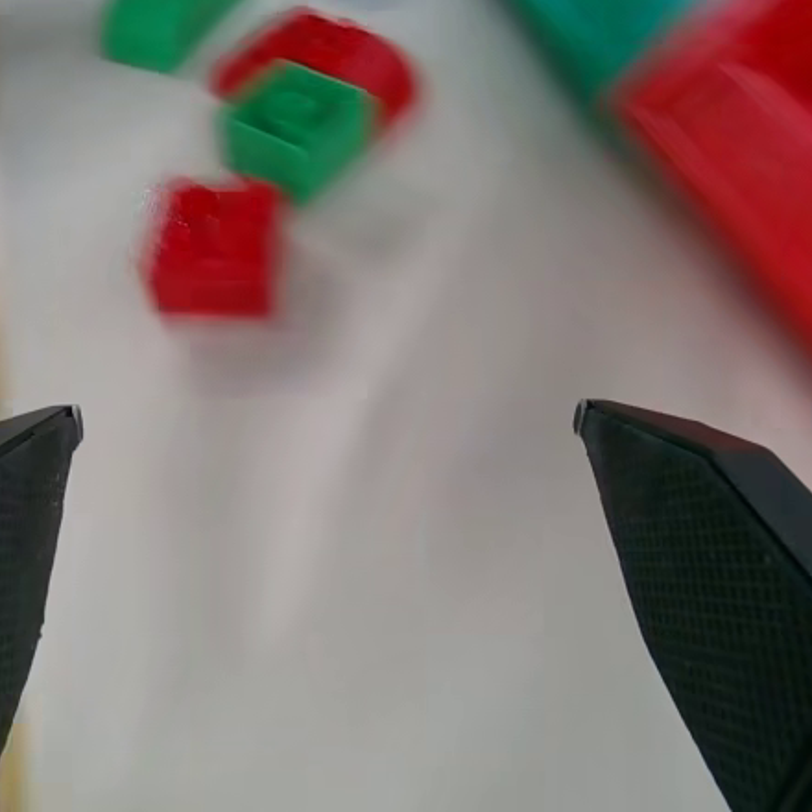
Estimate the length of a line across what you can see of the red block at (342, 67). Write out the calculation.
Actual size ≈ 5.7 cm
Edge pixels: (242, 49), (416, 81)
Apparent size = √((416 - 242)² + (81 - 49)²) = 177 px
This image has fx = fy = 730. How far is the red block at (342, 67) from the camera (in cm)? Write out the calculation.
Depth = focal length × actual size / apparent size = 730 × 5.7 / 177 = 23.5 cm
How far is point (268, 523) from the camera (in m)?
0.157
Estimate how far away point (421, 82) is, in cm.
24.3
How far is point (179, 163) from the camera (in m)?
0.226
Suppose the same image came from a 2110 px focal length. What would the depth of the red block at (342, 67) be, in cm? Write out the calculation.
Depth = focal length × actual size / apparent size = 2110 × 5.7 / 177 = 67.9 cm
